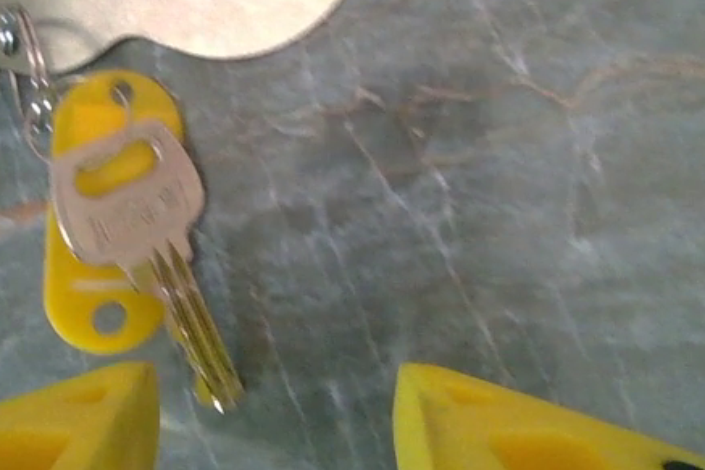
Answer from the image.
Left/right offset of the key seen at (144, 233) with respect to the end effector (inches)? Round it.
left: 1in
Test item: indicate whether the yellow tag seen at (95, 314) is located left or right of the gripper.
left
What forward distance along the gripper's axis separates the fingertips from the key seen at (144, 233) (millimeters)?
approx. 21mm
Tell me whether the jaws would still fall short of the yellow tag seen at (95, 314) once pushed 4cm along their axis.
no
